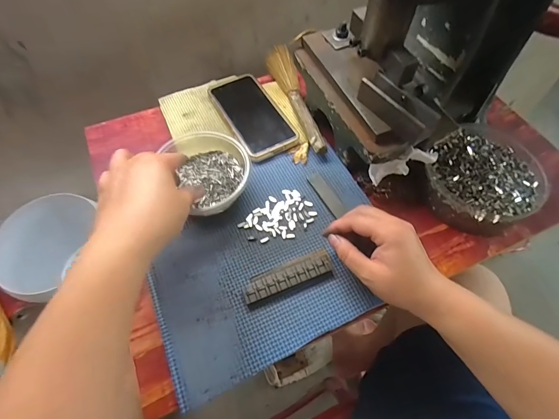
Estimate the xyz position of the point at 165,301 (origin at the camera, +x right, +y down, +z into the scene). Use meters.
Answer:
(-0.122, 0.099, 0.349)

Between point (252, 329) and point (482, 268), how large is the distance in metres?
0.41

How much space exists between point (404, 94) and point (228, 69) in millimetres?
442

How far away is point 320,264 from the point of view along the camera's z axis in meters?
0.36

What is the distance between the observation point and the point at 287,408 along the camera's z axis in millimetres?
951

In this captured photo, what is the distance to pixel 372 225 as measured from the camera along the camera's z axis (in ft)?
1.06

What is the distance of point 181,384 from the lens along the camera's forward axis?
0.31m

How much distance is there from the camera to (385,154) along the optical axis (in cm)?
36.8

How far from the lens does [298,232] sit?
1.264 ft

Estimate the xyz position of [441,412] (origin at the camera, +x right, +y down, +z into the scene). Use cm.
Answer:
(19.9, 24.9, 40.1)

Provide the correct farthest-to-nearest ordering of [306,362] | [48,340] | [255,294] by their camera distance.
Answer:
[306,362] > [255,294] > [48,340]

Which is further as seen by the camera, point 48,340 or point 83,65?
point 83,65

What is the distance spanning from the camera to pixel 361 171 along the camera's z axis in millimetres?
436

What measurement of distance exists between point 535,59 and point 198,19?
30.07 inches

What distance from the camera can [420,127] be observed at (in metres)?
0.33

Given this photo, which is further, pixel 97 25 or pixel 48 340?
pixel 97 25

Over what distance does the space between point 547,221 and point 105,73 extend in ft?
2.56

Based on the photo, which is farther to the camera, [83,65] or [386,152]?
[83,65]

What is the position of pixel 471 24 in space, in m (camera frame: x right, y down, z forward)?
(0.208, -0.201, 0.356)

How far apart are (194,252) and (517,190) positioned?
381mm

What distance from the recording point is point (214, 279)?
35.8cm

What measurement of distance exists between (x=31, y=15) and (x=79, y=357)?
59.2 cm

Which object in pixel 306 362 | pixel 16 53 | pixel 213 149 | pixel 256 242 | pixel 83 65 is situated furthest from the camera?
pixel 306 362
